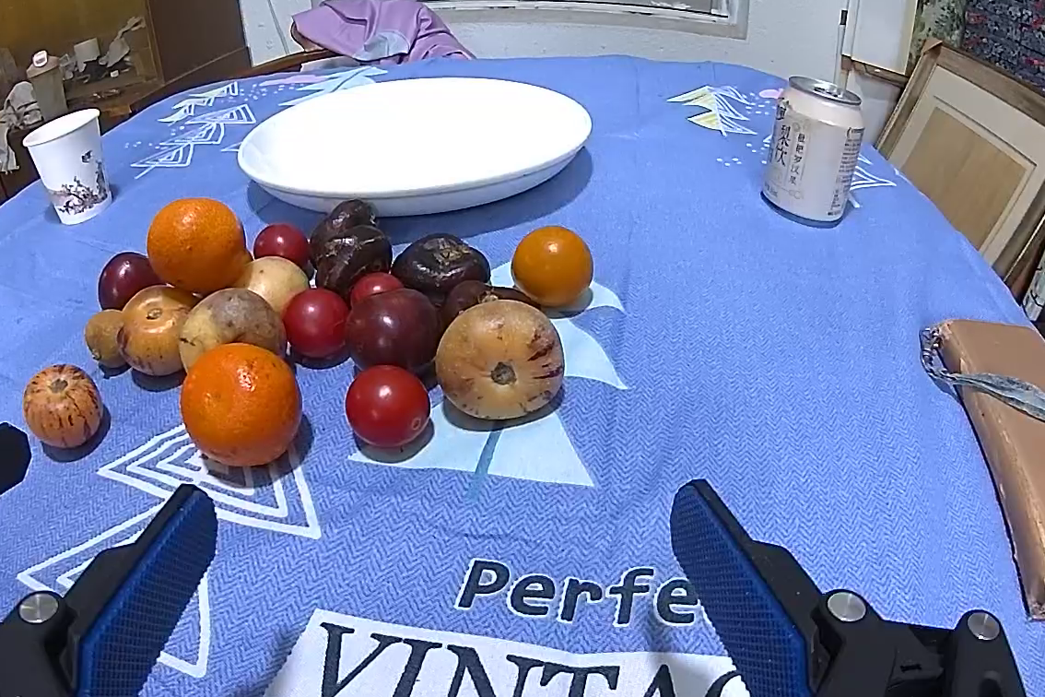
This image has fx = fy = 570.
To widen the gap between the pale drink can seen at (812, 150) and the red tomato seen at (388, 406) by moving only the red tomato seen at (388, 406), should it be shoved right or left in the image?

Left

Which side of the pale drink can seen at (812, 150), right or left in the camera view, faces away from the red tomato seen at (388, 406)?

Right

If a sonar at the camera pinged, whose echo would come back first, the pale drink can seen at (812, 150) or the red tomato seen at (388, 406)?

The red tomato

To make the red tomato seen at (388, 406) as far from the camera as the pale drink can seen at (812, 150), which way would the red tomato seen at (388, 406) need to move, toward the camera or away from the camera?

Away from the camera

